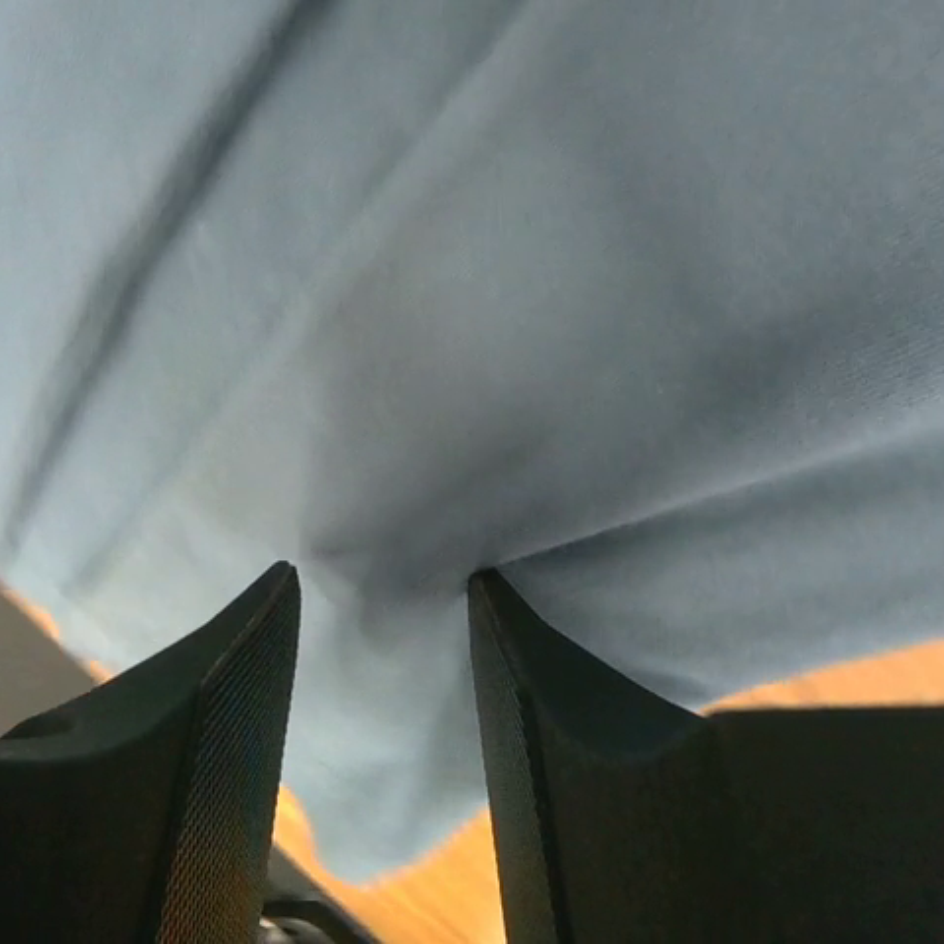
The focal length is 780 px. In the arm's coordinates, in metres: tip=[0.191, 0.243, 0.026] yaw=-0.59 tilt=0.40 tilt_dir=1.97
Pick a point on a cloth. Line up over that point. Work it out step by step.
Cloth: pixel (602, 295)
Where the gripper would land: (387, 567)
Gap right in the picture: about 0.033 m
Gap up in the picture: about 0.061 m
Picture right, in the arm's axes = (cos(yaw), sin(yaw)) = (cos(-0.59), sin(-0.59)) = (0.831, -0.556)
Picture up, in the arm's axes = (-sin(yaw), cos(yaw)) = (0.556, 0.831)
Move = gap right * picture right + gap up * picture up = 0.033 * (0.831, -0.556) + 0.061 * (0.556, 0.831) = (0.061, 0.032) m
Goal = tip + move = (0.191, 0.243) + (0.061, 0.032) = (0.252, 0.275) m
Length of the move = sqrt(0.061^2 + 0.032^2) = 0.069 m
Lined up already (within 0.02 m)? 0.069 >= 0.02, so no
